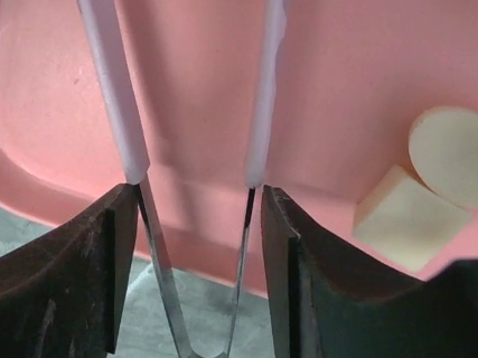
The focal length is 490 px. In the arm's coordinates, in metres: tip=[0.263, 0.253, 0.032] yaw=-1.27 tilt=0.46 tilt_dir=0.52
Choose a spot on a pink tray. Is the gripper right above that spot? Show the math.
Pink tray: pixel (384, 72)
Going straight down, the gripper lands at: (208, 166)
Gap right in the picture ≈ 0.055 m
Gap up in the picture ≈ 0.035 m
Picture right, in the arm's axes = (cos(yaw), sin(yaw)) = (cos(-1.27), sin(-1.27)) = (0.296, -0.955)
Picture up, in the arm's axes = (-sin(yaw), cos(yaw)) = (0.955, 0.296)
Move = gap right × picture right + gap up × picture up = 0.055 × (0.296, -0.955) + 0.035 × (0.955, 0.296) = (0.050, -0.042) m
Goal = tip + move = (0.263, 0.253) + (0.050, -0.042) = (0.313, 0.211) m
Distance to move = √(0.050² + (-0.042)²) = 0.065 m
Lined up (within 0.02 m)? 0.065 ≥ 0.02, so no
